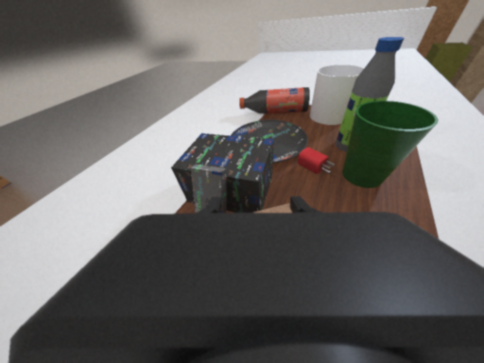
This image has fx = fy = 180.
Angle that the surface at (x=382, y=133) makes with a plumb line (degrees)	7
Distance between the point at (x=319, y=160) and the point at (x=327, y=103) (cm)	18.9
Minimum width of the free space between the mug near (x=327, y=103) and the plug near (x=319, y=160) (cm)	15.0
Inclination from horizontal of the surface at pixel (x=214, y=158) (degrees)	0
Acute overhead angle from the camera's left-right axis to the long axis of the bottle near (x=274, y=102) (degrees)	5
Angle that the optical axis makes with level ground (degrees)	44
